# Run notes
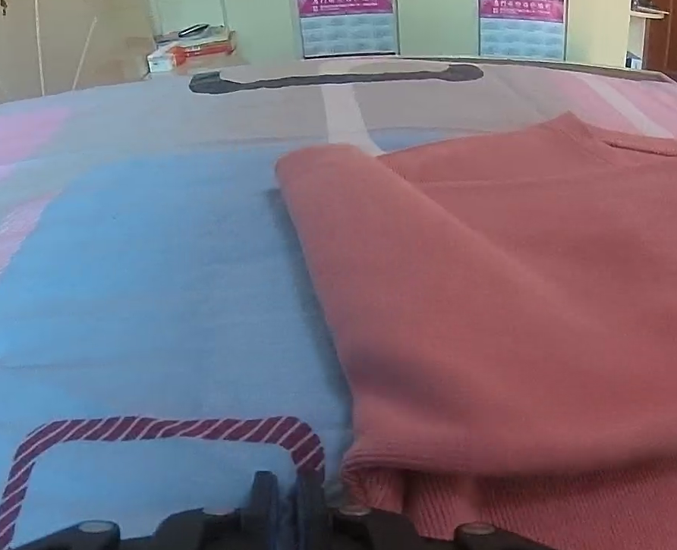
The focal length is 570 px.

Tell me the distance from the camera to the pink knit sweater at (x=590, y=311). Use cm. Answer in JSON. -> {"value_cm": 18.7}
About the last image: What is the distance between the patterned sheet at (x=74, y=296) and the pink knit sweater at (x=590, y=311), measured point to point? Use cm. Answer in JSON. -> {"value_cm": 20.7}
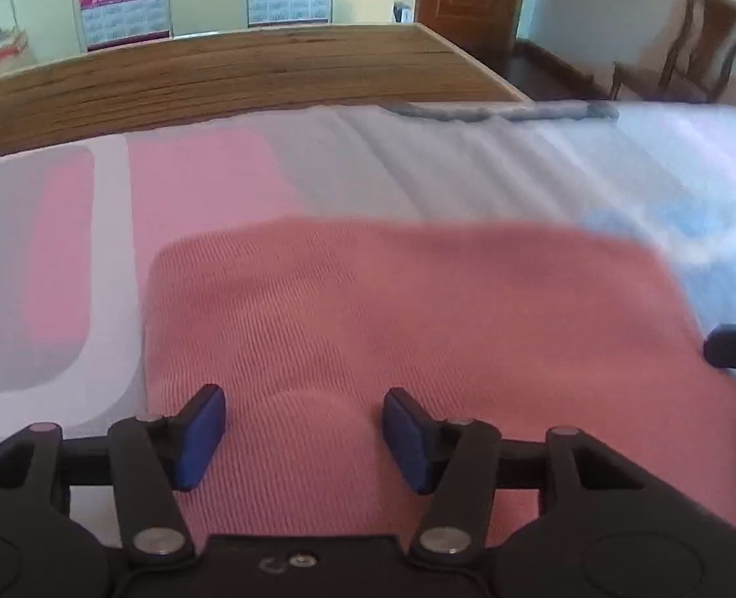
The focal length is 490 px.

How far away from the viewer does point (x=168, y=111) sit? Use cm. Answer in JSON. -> {"value_cm": 109.8}
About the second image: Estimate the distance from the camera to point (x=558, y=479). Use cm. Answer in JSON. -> {"value_cm": 8.0}
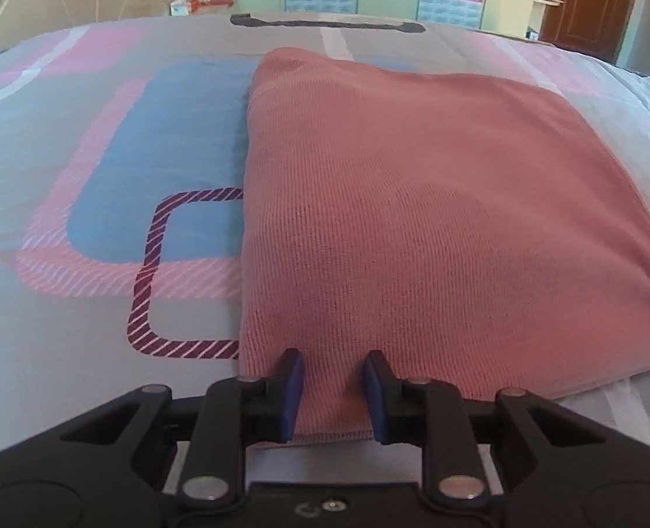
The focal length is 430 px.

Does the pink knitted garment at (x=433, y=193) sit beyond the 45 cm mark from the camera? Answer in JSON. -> {"value": false}
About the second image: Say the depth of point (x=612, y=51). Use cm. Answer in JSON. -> {"value_cm": 230.2}
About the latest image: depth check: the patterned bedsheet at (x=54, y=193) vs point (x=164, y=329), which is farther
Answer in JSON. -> {"value": "patterned bedsheet at (x=54, y=193)"}
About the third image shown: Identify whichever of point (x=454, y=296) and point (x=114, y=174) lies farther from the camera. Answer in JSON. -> {"value": "point (x=114, y=174)"}
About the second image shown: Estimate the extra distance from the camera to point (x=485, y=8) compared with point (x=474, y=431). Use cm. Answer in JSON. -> {"value_cm": 262.9}
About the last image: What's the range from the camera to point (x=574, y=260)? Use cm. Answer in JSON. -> {"value_cm": 18.1}
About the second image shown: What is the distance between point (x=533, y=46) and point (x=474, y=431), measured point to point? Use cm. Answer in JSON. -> {"value_cm": 353.4}
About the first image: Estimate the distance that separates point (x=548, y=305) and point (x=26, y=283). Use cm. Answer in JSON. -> {"value_cm": 22.3}
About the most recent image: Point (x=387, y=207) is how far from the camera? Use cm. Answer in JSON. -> {"value_cm": 17.9}
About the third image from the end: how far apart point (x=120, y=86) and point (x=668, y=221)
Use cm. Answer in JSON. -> {"value_cm": 45.6}
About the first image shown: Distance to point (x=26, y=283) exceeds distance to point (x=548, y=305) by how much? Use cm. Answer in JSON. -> {"value_cm": 5.1}
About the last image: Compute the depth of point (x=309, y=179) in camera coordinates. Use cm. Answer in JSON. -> {"value_cm": 18.8}
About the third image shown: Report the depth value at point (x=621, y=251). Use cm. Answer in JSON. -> {"value_cm": 19.2}
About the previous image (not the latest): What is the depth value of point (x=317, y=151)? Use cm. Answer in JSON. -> {"value_cm": 30.2}
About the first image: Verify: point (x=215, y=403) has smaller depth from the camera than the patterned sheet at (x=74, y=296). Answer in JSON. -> {"value": true}
